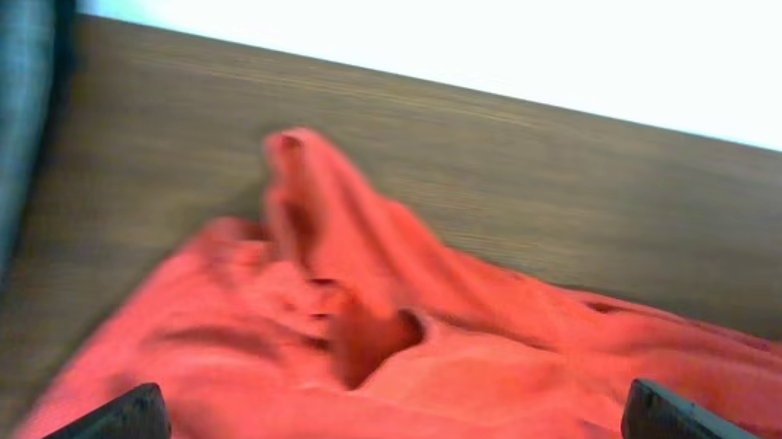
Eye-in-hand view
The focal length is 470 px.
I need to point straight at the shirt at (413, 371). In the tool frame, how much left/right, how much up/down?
right: 0.7 centimeters, then down: 8.3 centimeters
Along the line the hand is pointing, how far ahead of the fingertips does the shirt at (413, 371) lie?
about 10.5 centimeters
